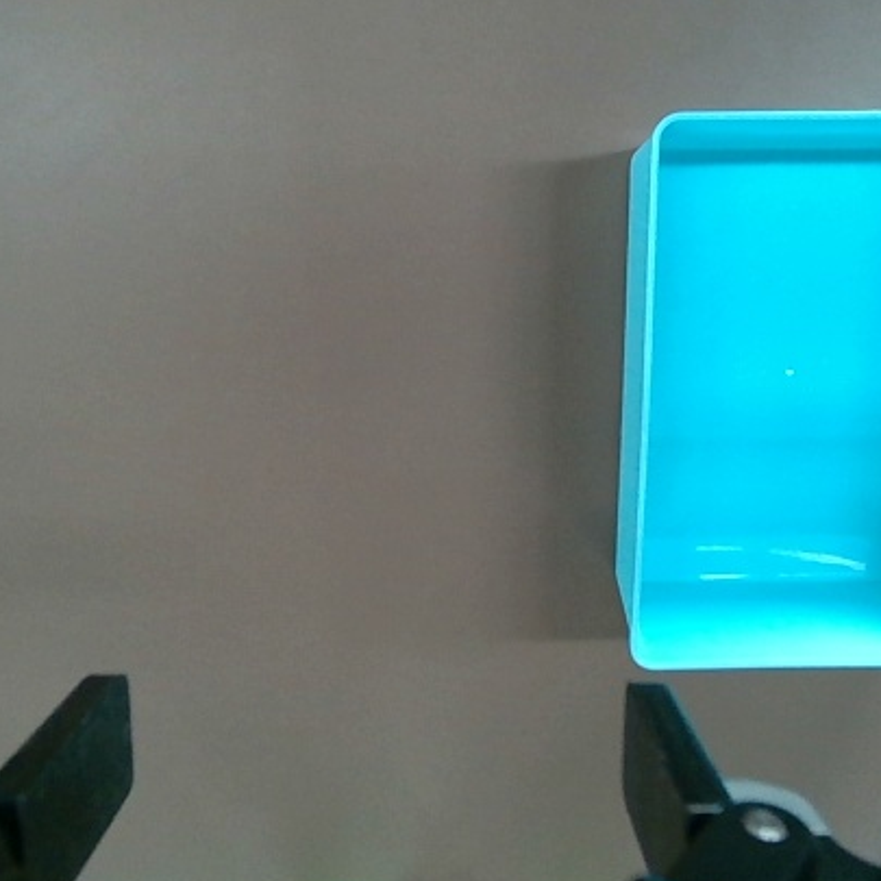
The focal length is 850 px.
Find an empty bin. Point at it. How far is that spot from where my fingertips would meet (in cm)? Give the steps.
Where the fingertips would meet: pixel (384, 697), depth ≈ 16.4 cm
Empty bin: pixel (871, 120), depth ≈ 46.0 cm
Forward = object depth − fingertip depth = 46.0 − 16.4 = 29.6 cm
Right of the fingertips ≈ 24.8 cm
Down from the fingertips ≈ -20.8 cm
Straight-line distance = √(forward² + right² + down²) = √(29.6² + 24.8² + (-20.8)²) = 43.9 cm
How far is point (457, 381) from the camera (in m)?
0.572
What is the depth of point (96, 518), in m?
0.595
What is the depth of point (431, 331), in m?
0.565
